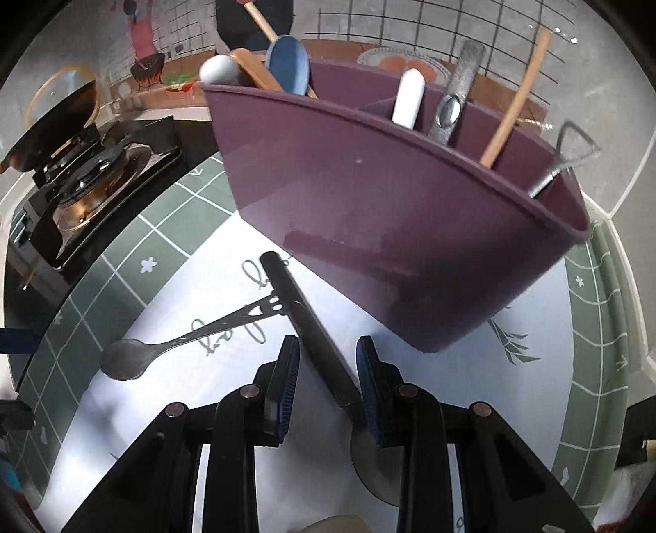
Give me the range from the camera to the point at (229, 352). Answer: roughly 127 mm
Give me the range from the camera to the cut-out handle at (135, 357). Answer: roughly 117 mm
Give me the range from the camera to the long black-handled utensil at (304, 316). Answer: roughly 139 mm
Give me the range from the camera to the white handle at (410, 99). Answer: roughly 97 mm
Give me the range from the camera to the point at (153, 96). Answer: roughly 385 mm
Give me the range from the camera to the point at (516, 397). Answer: roughly 111 mm
